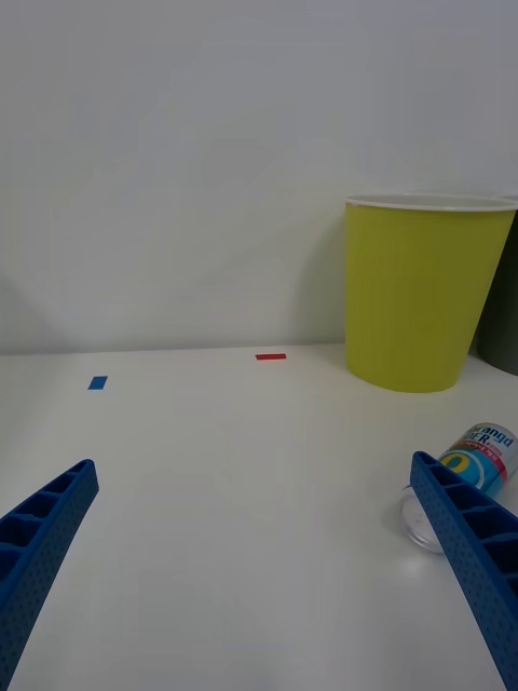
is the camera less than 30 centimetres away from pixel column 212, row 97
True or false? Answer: false
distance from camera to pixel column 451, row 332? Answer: 51.1 centimetres
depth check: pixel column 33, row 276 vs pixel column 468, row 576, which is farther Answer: pixel column 33, row 276
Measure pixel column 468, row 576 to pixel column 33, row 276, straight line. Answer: 64.3 centimetres
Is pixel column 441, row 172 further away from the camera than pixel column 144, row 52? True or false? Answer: true
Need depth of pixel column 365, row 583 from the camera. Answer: 29.3 centimetres
